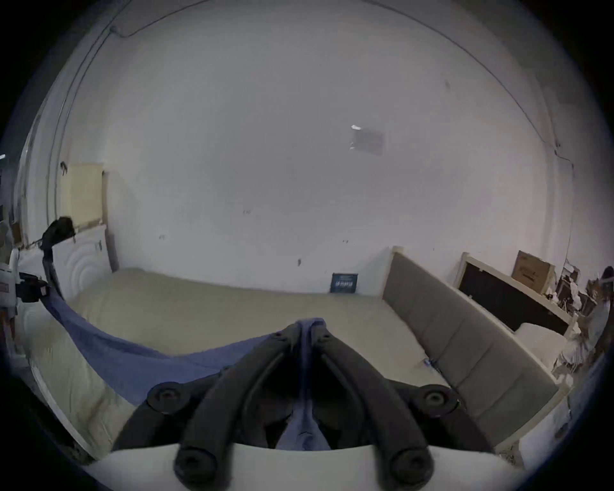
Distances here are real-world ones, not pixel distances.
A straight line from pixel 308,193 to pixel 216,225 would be 58.4 centimetres long.
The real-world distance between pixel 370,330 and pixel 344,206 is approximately 69.7 centimetres.
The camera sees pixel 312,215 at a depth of 105.2 centimetres.
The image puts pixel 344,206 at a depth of 105.3 centimetres.
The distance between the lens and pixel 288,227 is 105.9 centimetres.
